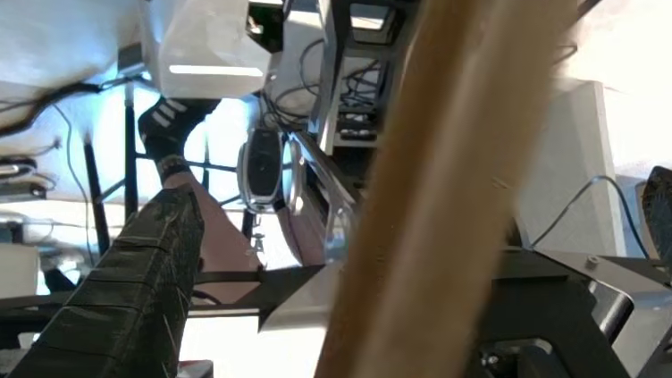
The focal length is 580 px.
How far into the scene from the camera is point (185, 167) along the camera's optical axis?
1.375m

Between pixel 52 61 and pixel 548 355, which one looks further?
pixel 52 61

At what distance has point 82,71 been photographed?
4.116 ft

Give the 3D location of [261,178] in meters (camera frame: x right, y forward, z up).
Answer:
(-0.054, 0.431, 0.007)

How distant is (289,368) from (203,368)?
6.1 centimetres

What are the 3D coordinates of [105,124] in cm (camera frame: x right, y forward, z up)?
(-56.7, 149.1, 15.6)

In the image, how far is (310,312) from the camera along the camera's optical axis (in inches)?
15.74

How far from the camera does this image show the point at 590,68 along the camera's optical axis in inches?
52.77

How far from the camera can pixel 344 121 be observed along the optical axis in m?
0.799

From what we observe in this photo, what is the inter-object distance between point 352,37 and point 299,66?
0.557m

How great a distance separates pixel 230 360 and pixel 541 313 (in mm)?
231

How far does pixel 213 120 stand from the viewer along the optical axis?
4.992 ft

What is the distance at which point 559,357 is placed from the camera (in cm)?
39.5

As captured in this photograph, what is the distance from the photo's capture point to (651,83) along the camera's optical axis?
1.424 metres

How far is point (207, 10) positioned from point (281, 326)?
0.431 metres

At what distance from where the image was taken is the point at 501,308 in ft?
1.394

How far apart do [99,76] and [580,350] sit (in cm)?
116.1

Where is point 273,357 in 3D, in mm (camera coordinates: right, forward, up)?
(-44, 409, -120)

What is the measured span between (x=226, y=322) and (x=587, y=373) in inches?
9.83
